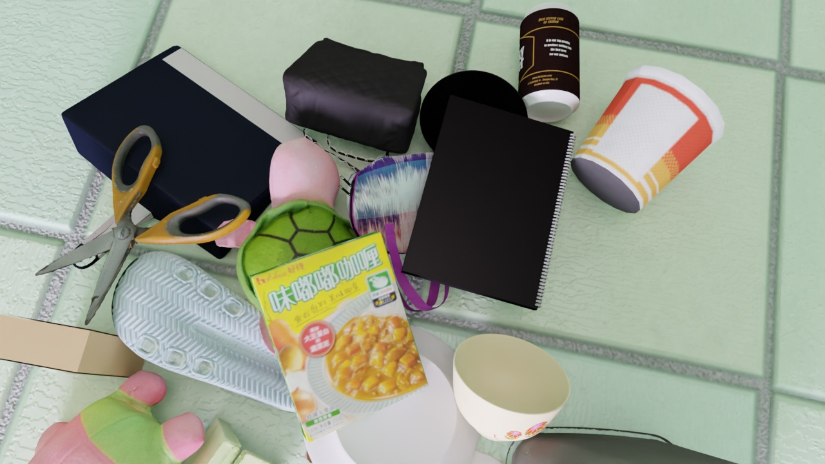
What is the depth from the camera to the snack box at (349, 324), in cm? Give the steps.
Opposite edges: (313, 253), (370, 413)
Real size across the view ≈ 16.5 cm
Size in pixels = √((370 - 313)² + (413 - 253)²) = 170 px
Focal length ≈ 590 px
Depth = focal length × real size / size in pixels = 590 × 16.5 / 170 = 57.3 cm
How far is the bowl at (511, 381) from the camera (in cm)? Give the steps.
Opposite edges: (452, 387), (570, 387)
Real size across the view ≈ 12.0 cm
Size in pixels = 570 - 452 = 118 px
Depth = focal length × real size / size in pixels = 590 × 12.0 / 118 = 60.0 cm
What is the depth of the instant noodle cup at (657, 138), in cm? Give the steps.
Opposite edges: (589, 190), (695, 84)
Real size across the view ≈ 16.8 cm
Size in pixels = √((695 - 589)² + (190 - 84)²) = 150 px
Depth = focal length × real size / size in pixels = 590 × 16.8 / 150 = 66.1 cm
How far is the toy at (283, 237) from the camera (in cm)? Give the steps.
Opposite edges: (218, 245), (333, 159)
Real size across the view ≈ 15.4 cm
Size in pixels = √((333 - 218)² + (245 - 159)²) = 144 px
Depth = focal length × real size / size in pixels = 590 × 15.4 / 144 = 63.1 cm
